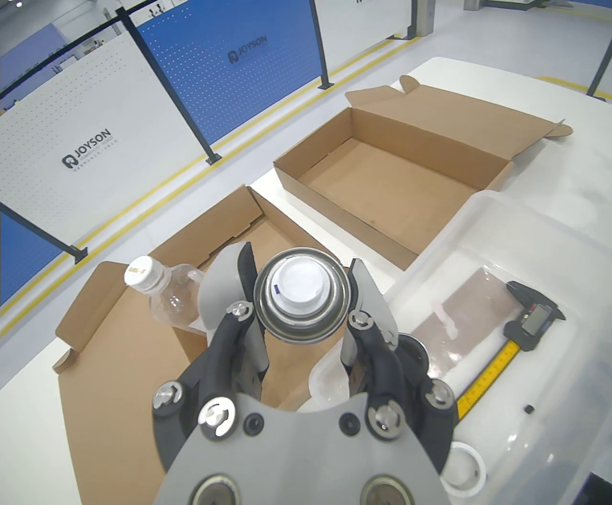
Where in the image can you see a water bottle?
(160,289)

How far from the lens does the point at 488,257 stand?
31.3 centimetres

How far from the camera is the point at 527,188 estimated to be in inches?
13.86

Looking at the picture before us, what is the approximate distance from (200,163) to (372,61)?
2170 millimetres

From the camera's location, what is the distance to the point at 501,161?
316 millimetres

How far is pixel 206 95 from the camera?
6.167ft

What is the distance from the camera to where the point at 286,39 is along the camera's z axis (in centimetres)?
195.2

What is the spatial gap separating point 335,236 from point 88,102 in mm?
2155

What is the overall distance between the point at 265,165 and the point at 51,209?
173.7 cm

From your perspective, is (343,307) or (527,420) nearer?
(343,307)

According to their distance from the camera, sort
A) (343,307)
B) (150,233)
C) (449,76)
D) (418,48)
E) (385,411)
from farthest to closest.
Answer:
(418,48) > (150,233) > (449,76) > (343,307) > (385,411)

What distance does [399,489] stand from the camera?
0.046m

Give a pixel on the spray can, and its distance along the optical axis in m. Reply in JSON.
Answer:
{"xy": [299, 301], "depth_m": 0.104}

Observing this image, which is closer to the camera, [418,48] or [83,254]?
[83,254]

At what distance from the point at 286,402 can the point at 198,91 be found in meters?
2.382

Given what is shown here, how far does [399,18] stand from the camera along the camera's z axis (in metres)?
2.406

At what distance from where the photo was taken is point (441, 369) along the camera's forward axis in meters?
0.261

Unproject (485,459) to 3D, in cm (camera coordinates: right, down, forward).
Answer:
(18.8, 20.2, 21.0)

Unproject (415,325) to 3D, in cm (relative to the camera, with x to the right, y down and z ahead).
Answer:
(14.6, 8.1, 29.2)
